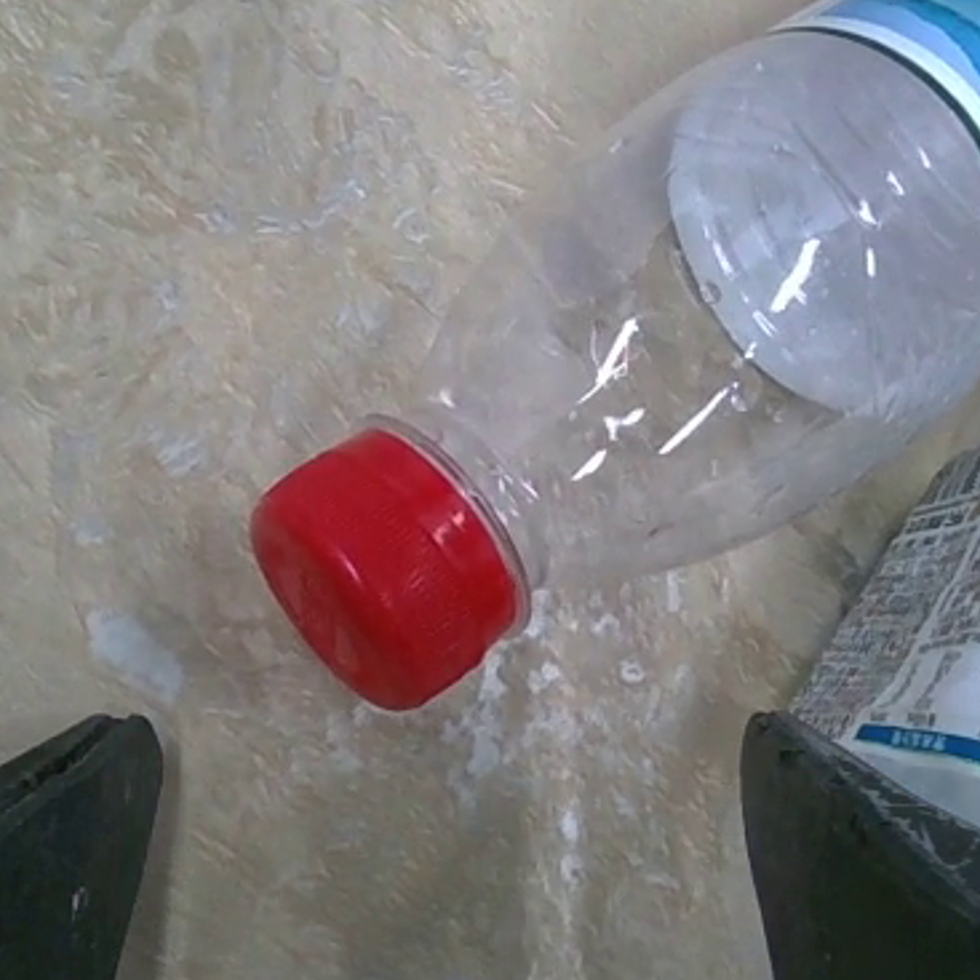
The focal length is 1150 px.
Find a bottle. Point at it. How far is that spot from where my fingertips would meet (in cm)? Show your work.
Where the fingertips would meet: pixel (445, 737), depth: about 14.8 cm
Bottle: pixel (773, 273), depth: about 14.4 cm
Forward = object depth - fingertip depth = 14.4 - 14.8 = -0.4 cm
Right of the fingertips: about 4.1 cm
Down from the fingertips: about -5.9 cm
Distance = sqrt(forward^2 + right^2 + down^2) = sqrt((-0.4)^2 + 4.1^2 + (-5.9)^2) = 7.2 cm
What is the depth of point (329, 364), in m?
0.178
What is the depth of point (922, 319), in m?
0.151
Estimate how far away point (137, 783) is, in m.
0.141
